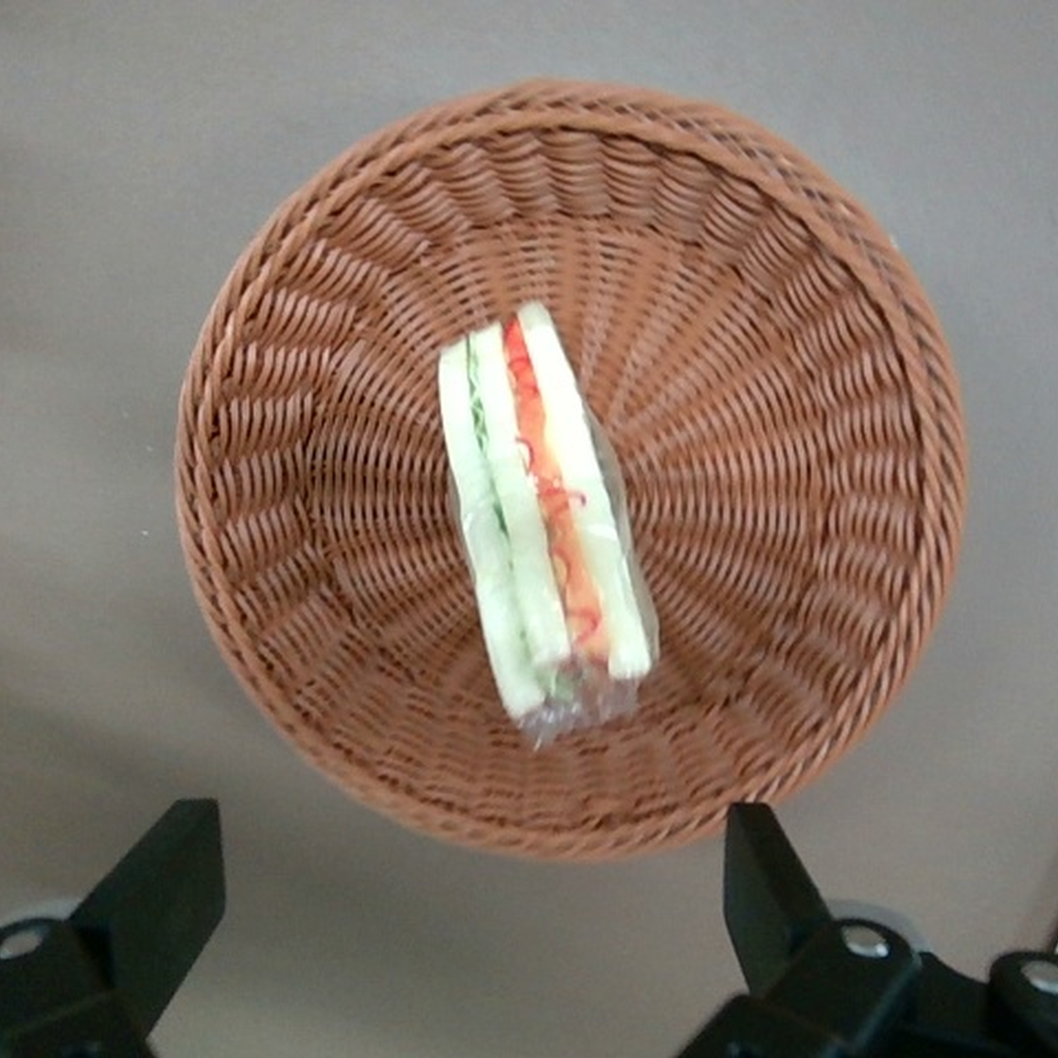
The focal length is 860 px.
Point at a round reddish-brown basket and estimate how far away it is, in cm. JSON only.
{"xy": [761, 358], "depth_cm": 33.9}
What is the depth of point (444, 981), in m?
0.440
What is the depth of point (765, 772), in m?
0.338
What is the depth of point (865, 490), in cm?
33.6
